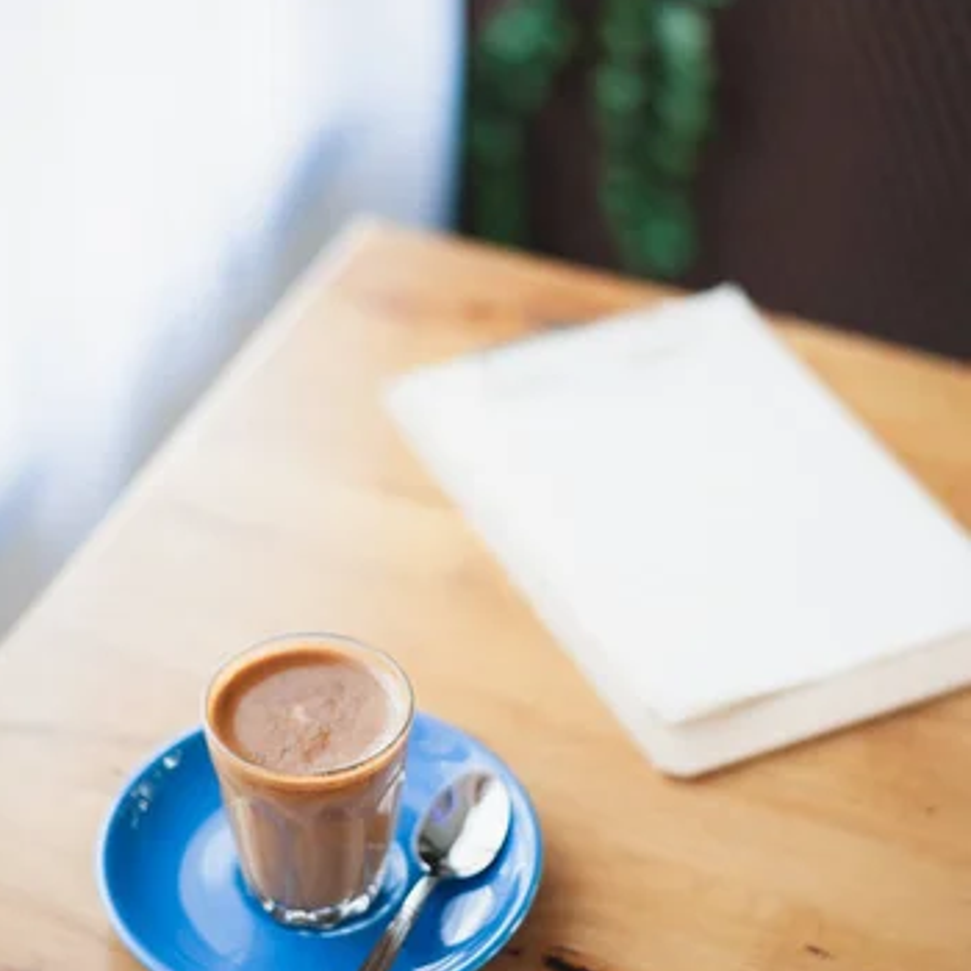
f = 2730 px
* **lens-to-glass cup distance:** 85 cm
* **spatial distance the blue saucer @ x=270, y=958 to the metal spoon @ x=442, y=858:** 7 cm
* **depth to the blue saucer:** 88 cm
